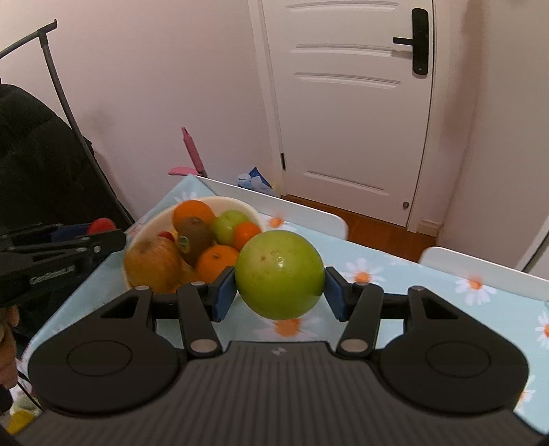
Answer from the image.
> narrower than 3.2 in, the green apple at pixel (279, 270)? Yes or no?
Yes.
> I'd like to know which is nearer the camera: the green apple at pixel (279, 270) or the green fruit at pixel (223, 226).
green apple
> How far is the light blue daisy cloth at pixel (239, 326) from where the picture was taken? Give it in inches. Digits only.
10.1
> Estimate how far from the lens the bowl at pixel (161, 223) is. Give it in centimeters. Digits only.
36.4
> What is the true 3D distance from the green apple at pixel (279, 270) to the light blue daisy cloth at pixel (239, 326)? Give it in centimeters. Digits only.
17.8
